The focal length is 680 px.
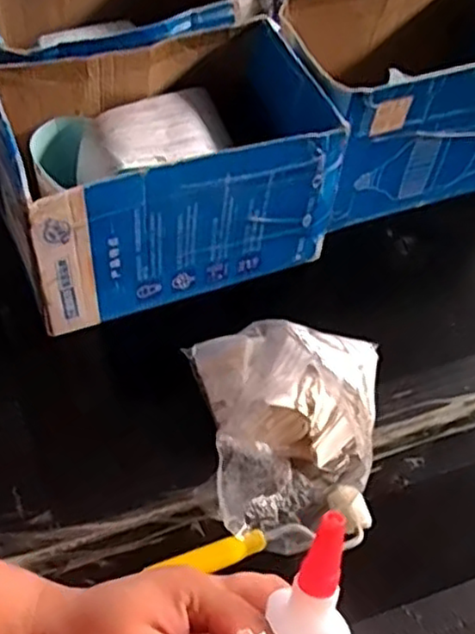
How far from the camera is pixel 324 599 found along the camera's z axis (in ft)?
0.991

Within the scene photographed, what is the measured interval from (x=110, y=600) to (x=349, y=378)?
301 mm

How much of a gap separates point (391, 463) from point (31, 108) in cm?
42.8

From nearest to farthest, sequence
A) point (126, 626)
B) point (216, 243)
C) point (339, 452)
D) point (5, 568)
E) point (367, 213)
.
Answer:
point (126, 626) → point (5, 568) → point (339, 452) → point (216, 243) → point (367, 213)

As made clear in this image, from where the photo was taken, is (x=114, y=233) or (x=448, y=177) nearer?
(x=114, y=233)

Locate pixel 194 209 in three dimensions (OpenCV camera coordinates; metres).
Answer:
(-0.035, -0.085, 0.572)

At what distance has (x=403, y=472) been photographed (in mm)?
556

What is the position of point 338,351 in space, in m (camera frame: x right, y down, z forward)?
(0.083, 0.030, 0.571)

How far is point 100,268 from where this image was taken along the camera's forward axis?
0.577 metres

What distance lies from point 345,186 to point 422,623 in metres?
0.394

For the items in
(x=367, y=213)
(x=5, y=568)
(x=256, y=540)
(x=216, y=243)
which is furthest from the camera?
(x=367, y=213)

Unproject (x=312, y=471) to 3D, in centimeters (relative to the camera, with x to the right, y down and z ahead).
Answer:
(6.1, 12.6, 54.9)

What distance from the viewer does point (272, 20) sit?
25.44 inches

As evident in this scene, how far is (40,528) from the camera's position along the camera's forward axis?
1.663 ft

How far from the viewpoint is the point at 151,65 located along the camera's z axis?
639 mm

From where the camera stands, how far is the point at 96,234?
54.7 centimetres

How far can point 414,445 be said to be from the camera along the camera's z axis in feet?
1.885

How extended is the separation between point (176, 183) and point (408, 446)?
0.285m

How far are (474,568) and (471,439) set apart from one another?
0.351 ft

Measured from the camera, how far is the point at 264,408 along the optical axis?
537mm

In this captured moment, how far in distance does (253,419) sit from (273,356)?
0.178 feet

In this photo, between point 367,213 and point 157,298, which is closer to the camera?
point 157,298
